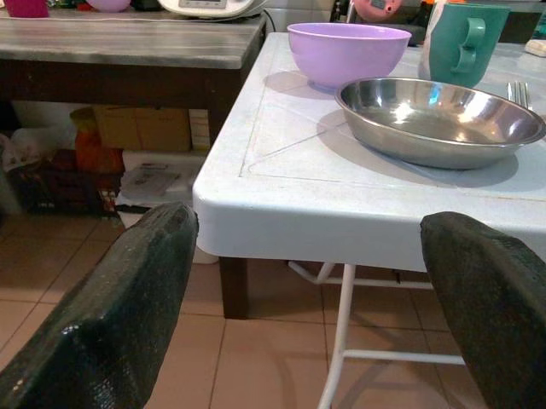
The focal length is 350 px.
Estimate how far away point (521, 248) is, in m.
0.071
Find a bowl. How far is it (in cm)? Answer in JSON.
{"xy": [336, 54], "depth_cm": 36.7}
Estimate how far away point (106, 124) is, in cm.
114.5
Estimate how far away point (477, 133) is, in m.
0.291
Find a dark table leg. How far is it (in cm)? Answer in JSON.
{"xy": [232, 267], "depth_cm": 86.8}
